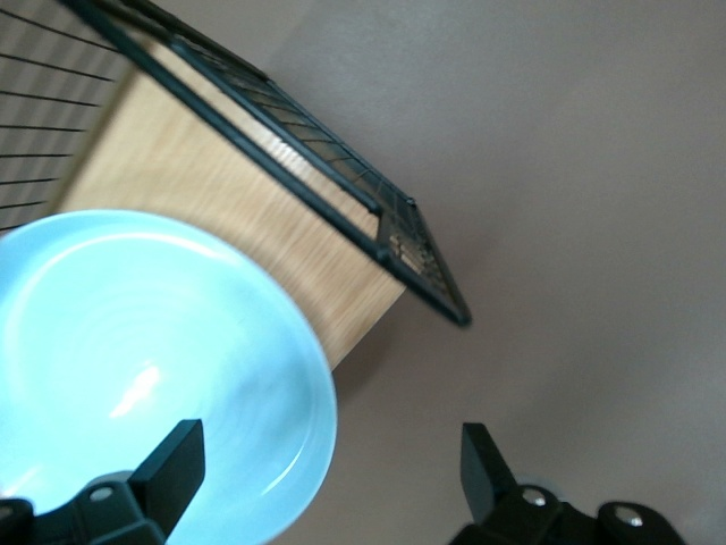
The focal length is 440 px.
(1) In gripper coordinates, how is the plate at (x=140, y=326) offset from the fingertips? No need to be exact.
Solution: Left: 0.09 meters, up: 0.03 meters, forward: 0.03 meters
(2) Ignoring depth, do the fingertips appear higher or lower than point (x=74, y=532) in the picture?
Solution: Higher
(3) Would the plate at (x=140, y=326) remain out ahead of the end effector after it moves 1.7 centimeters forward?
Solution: Yes
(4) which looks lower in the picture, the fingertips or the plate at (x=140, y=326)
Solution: The fingertips
